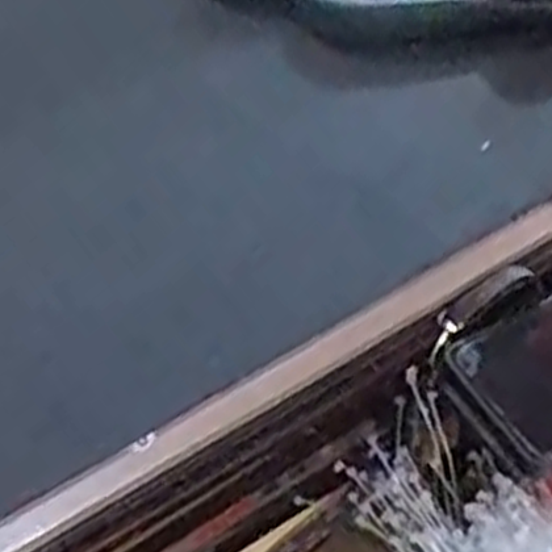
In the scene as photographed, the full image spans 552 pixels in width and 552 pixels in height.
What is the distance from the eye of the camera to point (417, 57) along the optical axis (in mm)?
616

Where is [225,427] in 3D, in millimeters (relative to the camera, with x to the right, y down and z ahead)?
(-22, 66, 436)

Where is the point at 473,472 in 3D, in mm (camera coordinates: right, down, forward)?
(96, 96, 484)

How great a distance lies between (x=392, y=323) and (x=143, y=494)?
13.9cm

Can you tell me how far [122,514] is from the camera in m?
0.421

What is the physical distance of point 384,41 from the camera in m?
0.625

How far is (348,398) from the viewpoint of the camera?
47.6 centimetres

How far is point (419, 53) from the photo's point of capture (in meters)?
0.619

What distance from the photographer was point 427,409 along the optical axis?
0.485 meters

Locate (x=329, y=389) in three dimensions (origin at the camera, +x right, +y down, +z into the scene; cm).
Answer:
(2.5, 5.3, 46.6)

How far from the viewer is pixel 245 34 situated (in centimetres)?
64.1

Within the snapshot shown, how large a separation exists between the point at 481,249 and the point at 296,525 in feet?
0.540

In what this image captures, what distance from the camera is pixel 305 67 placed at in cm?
61.4

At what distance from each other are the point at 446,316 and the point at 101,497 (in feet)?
0.603

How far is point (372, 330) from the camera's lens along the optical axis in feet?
1.536
